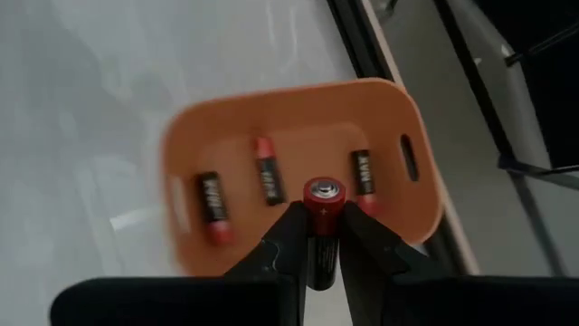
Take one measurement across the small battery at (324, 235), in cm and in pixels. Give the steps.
Physical size ≈ 4.1 cm
Opposite edges: (324, 177), (324, 289)
Apparent size = 289 - 177 = 112 px
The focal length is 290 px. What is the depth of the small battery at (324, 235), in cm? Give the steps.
Distance from the camera = focal length × physical size / apparent size = 290 × 4.1 / 112 = 10.6 cm
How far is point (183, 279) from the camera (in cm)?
3.5
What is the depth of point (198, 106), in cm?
15.7
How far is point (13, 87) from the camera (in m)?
0.19
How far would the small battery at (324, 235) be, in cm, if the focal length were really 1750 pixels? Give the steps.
Distance from the camera = focal length × physical size / apparent size = 1750 × 4.1 / 112 = 64.1 cm
